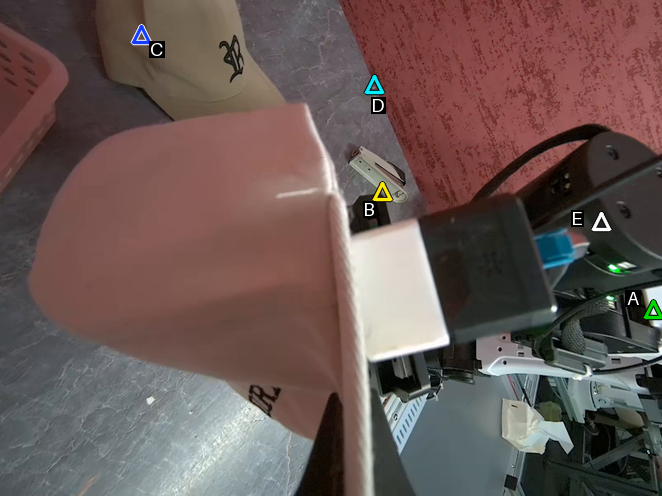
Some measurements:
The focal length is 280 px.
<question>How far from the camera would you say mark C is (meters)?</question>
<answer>0.310 meters</answer>
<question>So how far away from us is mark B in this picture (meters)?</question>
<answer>0.602 meters</answer>
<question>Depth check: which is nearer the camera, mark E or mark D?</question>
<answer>mark E</answer>
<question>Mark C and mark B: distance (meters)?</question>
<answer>0.439 meters</answer>
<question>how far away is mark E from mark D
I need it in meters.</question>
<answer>0.655 meters</answer>
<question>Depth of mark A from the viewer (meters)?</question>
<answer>0.201 meters</answer>
